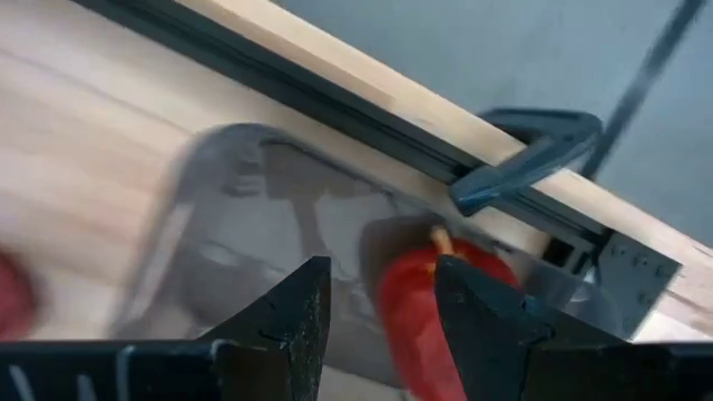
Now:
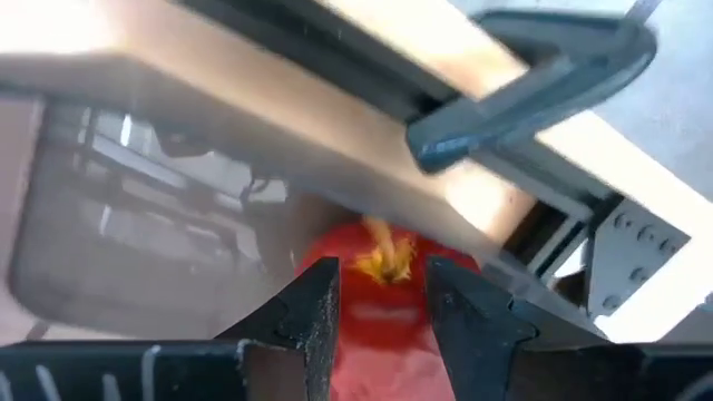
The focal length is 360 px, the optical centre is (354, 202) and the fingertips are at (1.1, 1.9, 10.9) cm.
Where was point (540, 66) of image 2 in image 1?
[533, 144]
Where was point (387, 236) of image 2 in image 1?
[448, 246]
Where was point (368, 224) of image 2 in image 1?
[433, 238]
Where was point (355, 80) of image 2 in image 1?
[413, 157]
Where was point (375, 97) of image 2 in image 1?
[426, 168]
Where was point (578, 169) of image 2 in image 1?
[575, 211]
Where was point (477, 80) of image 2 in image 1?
[493, 155]
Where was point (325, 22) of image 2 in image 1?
[386, 120]
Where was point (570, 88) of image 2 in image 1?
[552, 155]
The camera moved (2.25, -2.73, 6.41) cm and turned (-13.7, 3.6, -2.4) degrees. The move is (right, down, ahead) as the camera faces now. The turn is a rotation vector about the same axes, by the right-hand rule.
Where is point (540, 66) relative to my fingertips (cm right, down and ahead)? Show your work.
Match in image 1: (533, 144)
Lens distortion: small
Corrected for the turn = (533, 144) rotated by (13.7, -3.6, 2.4) degrees = (521, 61)
Shift in x = 521 - 540 = -19 px
Pixels from centre = 521 - 354 = 167 px
Depth = (focal length · move right - pixels from centre · move ahead) / shift = (360 · 2.25 - 167 · 6.41) / (-19) = (810 - 1070.47) / (-19) = -260.47 / (-19) = 13.7 cm
Right of the camera ≈ 7.2 cm
Down from the camera ≈ -5.3 cm
Offset = (right, down, depth) - fingertips = (7.2, -5.3, 13.7) - (1.1, 1.9, 10.9) = (6.1, -7.2, 2.8) cm
Would closing now pinch that exact spot? no
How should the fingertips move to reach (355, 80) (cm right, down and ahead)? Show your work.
Match in image 1: (413, 157)
Lens distortion: small
Corrected for the turn = (413, 157) rotated by (13.7, -3.6, 2.4) degrees = (397, 68)
Shift in x = 397 - 355 = 42 px
Pixels from centre = 397 - 354 = 43 px
Depth = (focal length · move right - pixels from centre · move ahead) / shift = (360 · 2.25 - 43 · 6.41) / 42 = (810 - 275.63) / 42 = 534.37 / 42 = 12.7 cm
Right of the camera = (x - centre x) · depth / focal length = (355 - 354) · 12.7 / 360 = 0.0 cm
Down from the camera = (y - centre y) · depth / focal length = (80 - 202) · 12.7 / 360 = -4.3 cm
Offset = (right, down, depth) - fingertips = (0.0, -4.3, 12.7) - (1.1, 1.9, 10.9) = (-1.1, -6.2, 1.8) cm
Would closing now pinch that exact spot? no
